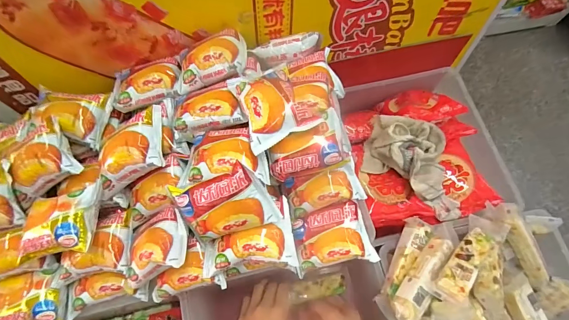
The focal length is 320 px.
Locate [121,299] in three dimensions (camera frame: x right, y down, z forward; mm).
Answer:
(-200, 172, 386)

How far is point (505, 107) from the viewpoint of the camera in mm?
1526

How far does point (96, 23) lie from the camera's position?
0.363m

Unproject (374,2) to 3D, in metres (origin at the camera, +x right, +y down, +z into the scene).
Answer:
(0.127, -0.222, 0.457)

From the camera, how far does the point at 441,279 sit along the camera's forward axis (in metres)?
0.422

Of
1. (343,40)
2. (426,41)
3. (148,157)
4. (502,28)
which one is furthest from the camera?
(502,28)

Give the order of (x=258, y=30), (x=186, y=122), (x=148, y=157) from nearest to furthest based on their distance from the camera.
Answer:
(x=148, y=157) → (x=186, y=122) → (x=258, y=30)

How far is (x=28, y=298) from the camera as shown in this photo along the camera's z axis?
1.149 feet

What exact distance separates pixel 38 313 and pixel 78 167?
16.7 centimetres

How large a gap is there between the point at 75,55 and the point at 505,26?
5.698ft

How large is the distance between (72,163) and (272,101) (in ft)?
0.751

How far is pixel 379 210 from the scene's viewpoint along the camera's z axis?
0.511 m

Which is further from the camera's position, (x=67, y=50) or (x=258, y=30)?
(x=258, y=30)

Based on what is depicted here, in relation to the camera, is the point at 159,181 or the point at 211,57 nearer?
the point at 159,181

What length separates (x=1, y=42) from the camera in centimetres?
36.3

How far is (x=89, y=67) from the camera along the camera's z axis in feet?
1.344

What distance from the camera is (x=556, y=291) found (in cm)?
50.4

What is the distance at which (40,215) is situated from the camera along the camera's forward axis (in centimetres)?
32.9

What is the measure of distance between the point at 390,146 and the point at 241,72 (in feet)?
0.910

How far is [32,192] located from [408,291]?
0.482 meters

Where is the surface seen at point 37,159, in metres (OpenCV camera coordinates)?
(-0.267, -0.001, 0.343)

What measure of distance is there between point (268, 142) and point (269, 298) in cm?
27.9
